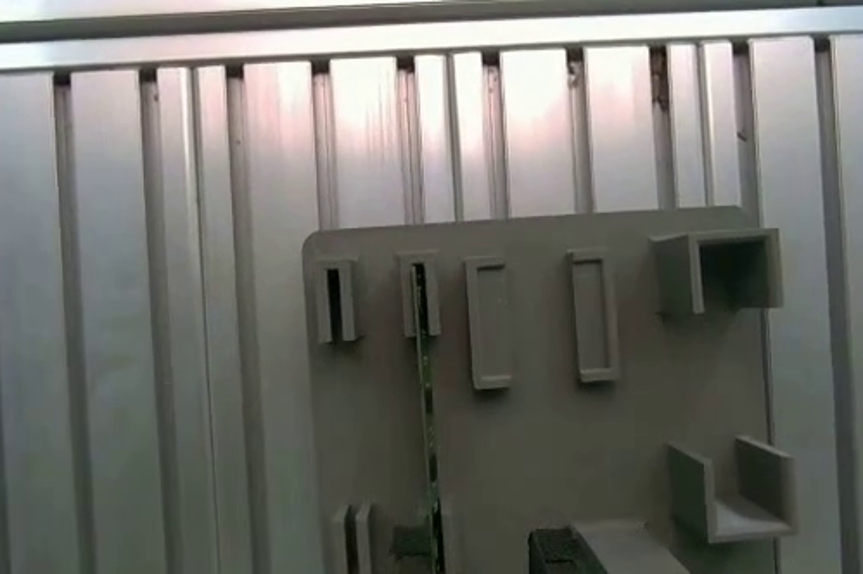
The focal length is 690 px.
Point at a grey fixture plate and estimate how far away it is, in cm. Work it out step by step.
Pixel: (554, 434)
Edges: (319, 469), (767, 440)
Span in pixels = sqrt((767 - 319)^2 + (469 - 440)^2) = 449 px
Real span: about 20.7 cm
Distance = focal length * real span / span in pixels = 690 * 20.7 / 449 = 31.8 cm
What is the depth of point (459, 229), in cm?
31.2
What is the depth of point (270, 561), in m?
0.315
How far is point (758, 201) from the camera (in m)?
0.324
